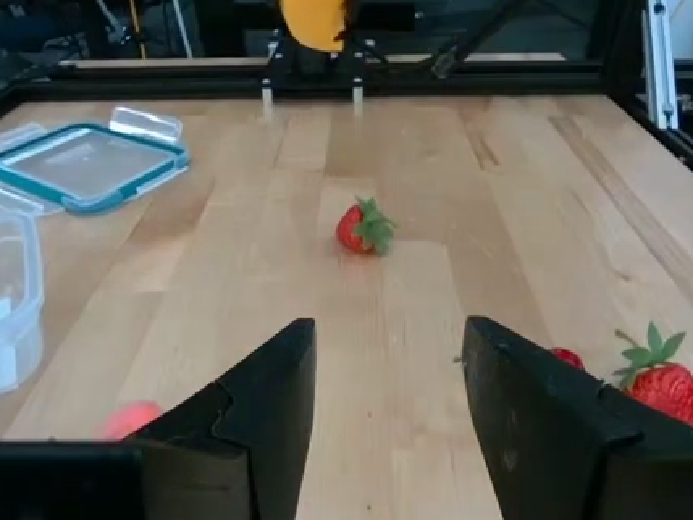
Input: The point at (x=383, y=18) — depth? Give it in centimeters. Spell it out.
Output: Eighty-eight centimetres.
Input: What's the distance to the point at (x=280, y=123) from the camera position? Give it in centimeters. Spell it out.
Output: Fifty-seven centimetres.
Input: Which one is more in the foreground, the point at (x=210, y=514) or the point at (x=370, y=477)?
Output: The point at (x=210, y=514).
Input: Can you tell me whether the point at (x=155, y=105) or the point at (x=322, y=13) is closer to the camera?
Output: The point at (x=322, y=13).
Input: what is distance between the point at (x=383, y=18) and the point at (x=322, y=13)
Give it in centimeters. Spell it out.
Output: Seventy-four centimetres.
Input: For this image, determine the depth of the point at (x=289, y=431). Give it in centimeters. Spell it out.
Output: Eight centimetres.
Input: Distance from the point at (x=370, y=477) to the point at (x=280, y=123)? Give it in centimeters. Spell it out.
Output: Forty-two centimetres.
